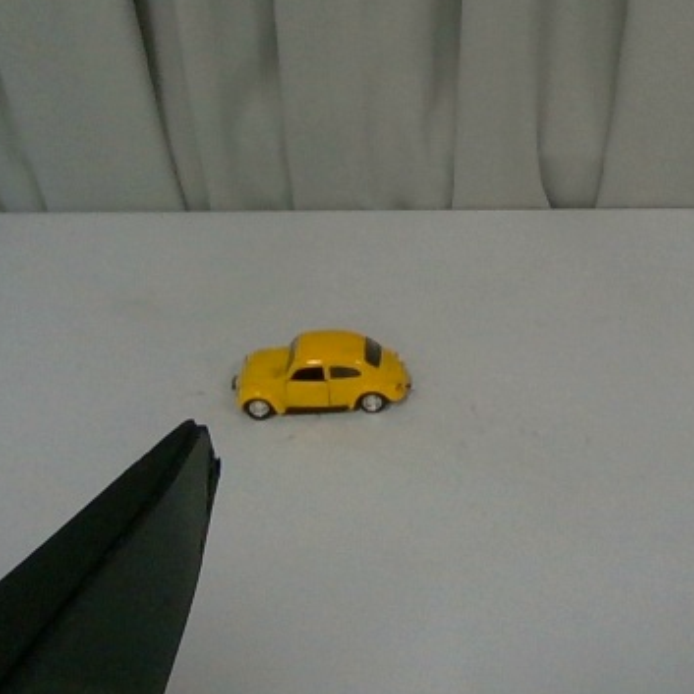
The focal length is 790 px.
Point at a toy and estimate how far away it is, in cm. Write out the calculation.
Position in the image: (333, 370)
Opposite edges: (234, 379), (404, 367)
Apparent size = √((404 − 234)² + (379 − 367)²) = 170 px
Real size ≈ 10.1 cm
Distance = focal length × real size / apparent size = 790 × 10.1 / 170 = 46.9 cm
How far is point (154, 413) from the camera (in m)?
0.485
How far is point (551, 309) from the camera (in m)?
0.586
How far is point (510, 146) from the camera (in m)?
0.631
